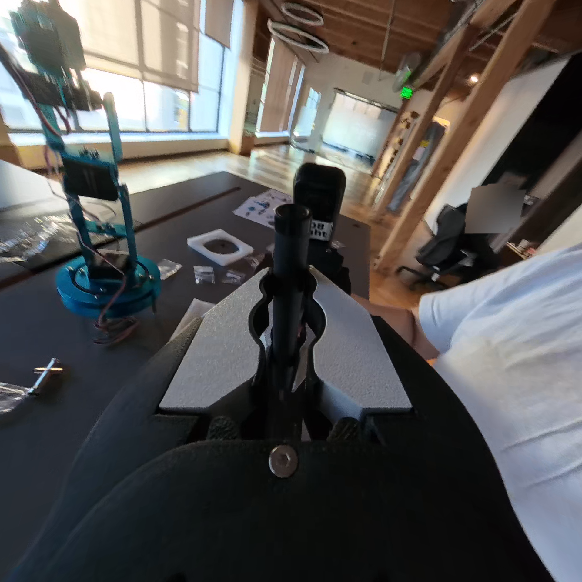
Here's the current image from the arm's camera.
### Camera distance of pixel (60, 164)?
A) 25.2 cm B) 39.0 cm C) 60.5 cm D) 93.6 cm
A

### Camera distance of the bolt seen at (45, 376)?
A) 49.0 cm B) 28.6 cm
B

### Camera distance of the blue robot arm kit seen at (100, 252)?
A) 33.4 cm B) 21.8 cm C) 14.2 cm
A

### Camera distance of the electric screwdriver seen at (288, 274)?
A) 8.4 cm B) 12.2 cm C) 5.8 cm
B

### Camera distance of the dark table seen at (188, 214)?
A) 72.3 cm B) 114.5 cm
A

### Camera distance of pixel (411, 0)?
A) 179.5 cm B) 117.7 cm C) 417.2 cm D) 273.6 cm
C

